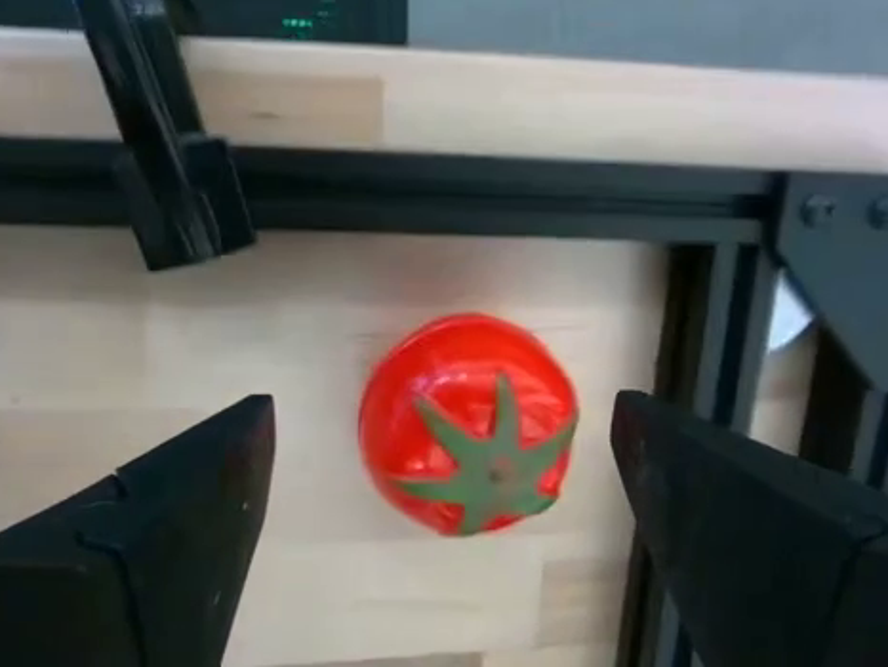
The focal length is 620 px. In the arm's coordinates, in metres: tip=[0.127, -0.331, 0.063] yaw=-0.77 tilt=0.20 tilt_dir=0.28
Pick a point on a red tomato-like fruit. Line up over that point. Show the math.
Red tomato-like fruit: at (469, 403)
Going straight down, the gripper lands at: (432, 376)
Offset right in the picture ~ 0.008 m
Offset up in the picture ~ -0.006 m
Picture right, in the arm's axes = (cos(yaw), sin(yaw)) = (cos(-0.77), sin(-0.77)) = (0.718, -0.696)
Picture up, in the arm's axes = (-sin(yaw), cos(yaw)) = (0.696, 0.718)
Move = offset right * picture right + offset up * picture up = 0.008 * (0.718, -0.696) + (-0.006) * (0.696, 0.718) = (0.002, -0.010) m
New position = tip + move = (0.127, -0.331) + (0.002, -0.010) = (0.129, -0.341) m
Length of the move = sqrt(0.002**2 + (-0.010)**2) = 0.010 m
Lined up before moving (within 0.02 m)? 0.010 < 0.02, so yes
